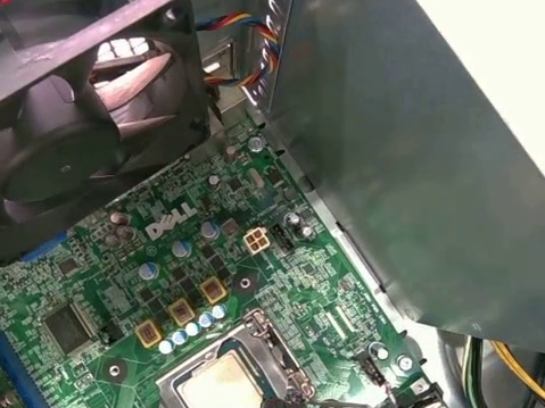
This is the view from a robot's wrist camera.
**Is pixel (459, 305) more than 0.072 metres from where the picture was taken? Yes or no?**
yes

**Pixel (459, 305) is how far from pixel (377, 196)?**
approx. 0.050 metres

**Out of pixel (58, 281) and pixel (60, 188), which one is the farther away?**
pixel (58, 281)

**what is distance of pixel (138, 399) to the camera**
approx. 0.207 metres

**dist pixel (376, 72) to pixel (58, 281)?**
approx. 0.175 metres

